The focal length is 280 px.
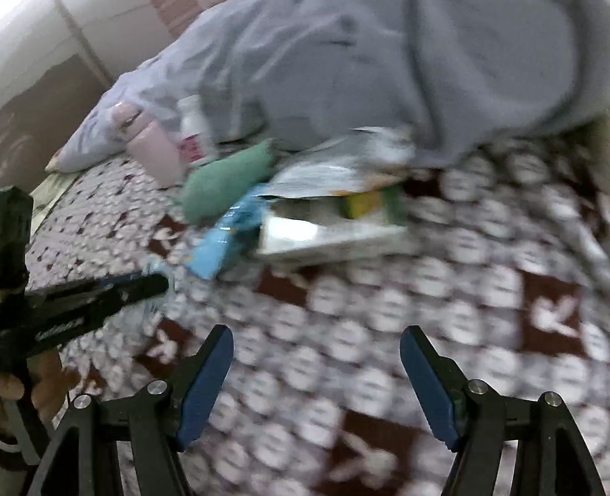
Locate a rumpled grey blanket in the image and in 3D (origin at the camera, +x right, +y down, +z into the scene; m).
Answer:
(402, 47), at (0.073, -0.154, 0.166)

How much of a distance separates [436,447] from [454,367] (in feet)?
0.225

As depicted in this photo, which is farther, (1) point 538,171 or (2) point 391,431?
(1) point 538,171

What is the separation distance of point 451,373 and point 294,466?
0.116 m

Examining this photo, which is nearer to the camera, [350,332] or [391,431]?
[391,431]

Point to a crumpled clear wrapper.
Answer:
(333,170)

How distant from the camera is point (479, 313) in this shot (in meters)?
0.142

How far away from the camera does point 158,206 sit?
389 mm

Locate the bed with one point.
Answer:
(402, 299)

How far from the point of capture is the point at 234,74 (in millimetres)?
256

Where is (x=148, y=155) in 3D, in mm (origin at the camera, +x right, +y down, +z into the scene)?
(-239, -142, 365)

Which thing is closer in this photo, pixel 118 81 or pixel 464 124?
pixel 464 124

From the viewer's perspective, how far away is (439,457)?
0.328 feet

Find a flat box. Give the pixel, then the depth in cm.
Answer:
(333, 229), 18.9 cm

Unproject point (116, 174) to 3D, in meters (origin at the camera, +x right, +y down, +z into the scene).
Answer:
(-0.492, -0.195, 0.597)

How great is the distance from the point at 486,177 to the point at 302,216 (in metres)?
0.150

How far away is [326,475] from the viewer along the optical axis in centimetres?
11.9

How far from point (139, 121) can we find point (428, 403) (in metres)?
0.450

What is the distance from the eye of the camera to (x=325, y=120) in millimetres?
235

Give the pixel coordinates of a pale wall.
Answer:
[13, 47]

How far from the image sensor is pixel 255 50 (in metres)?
0.222

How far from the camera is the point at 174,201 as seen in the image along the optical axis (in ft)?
1.173
